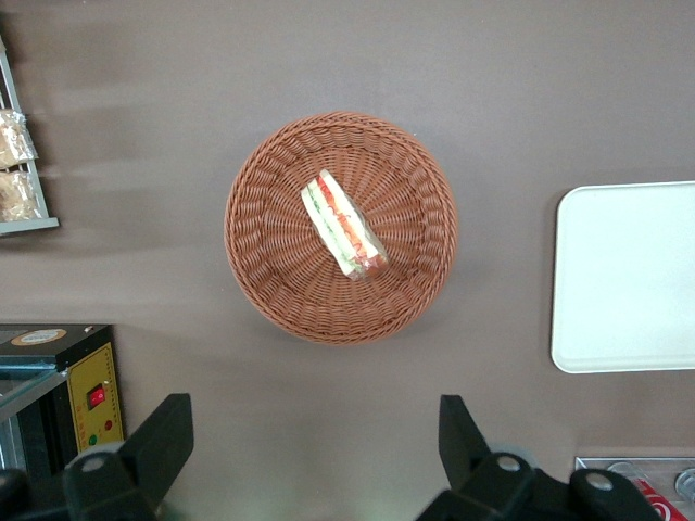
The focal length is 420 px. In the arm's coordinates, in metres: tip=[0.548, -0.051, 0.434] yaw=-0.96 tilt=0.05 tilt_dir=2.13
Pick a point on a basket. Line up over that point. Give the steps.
Basket: at (288, 274)
Going straight down, the gripper lands at: (350, 269)
Offset right in the picture ≈ -0.091 m
Offset up in the picture ≈ -0.028 m
Picture right, in the arm's axes = (cos(yaw), sin(yaw)) = (cos(-0.96), sin(-0.96)) = (0.574, -0.819)
Picture up, in the arm's axes = (-sin(yaw), cos(yaw)) = (0.819, 0.574)
Move = offset right × picture right + offset up × picture up = -0.091 × (0.574, -0.819) + (-0.028) × (0.819, 0.574) = (-0.075, 0.058) m
Goal = tip + move = (0.548, -0.051) + (-0.075, 0.058) = (0.473, 0.007) m
Distance to move = √((-0.075)² + 0.058²) = 0.095 m
Lined up already (within 0.02 m)? 0.095 ≥ 0.02, so no
